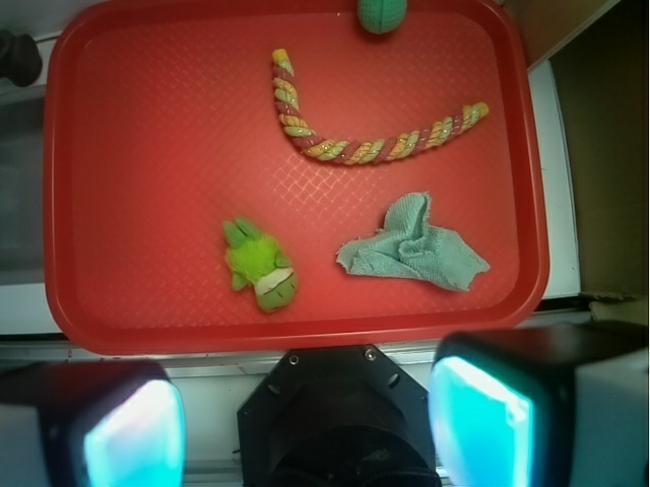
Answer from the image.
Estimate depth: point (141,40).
It's roughly 11.7 inches from the lens.
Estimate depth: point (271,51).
It's roughly 11.8 inches from the lens.
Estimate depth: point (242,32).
It's roughly 11.8 inches from the lens.
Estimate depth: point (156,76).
It's roughly 11.7 inches from the lens.
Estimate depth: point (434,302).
It's roughly 11.5 inches from the lens.
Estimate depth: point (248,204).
It's roughly 11.6 inches from the lens.
